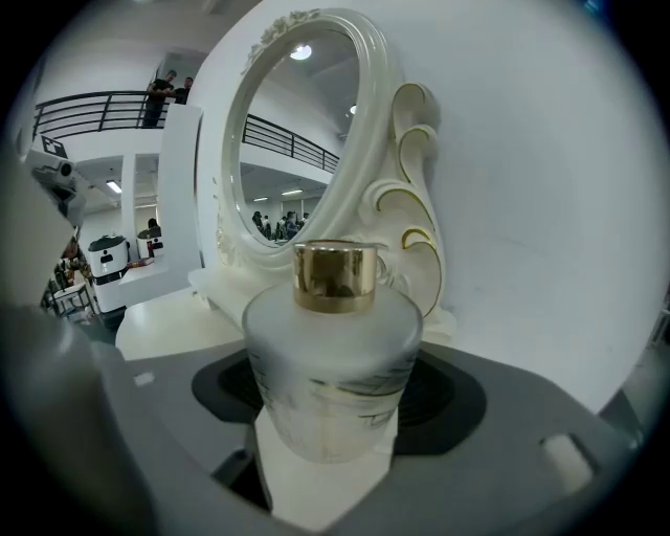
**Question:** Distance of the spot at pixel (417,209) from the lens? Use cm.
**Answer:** 16.2 cm

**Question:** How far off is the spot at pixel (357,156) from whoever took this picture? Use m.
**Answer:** 0.174 m

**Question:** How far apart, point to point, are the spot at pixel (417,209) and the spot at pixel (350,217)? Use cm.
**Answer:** 8.5 cm

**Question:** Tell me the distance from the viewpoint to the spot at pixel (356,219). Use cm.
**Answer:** 20.4 cm

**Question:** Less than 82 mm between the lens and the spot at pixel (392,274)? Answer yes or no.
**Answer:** no

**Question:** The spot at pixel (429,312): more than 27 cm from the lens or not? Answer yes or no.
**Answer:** no

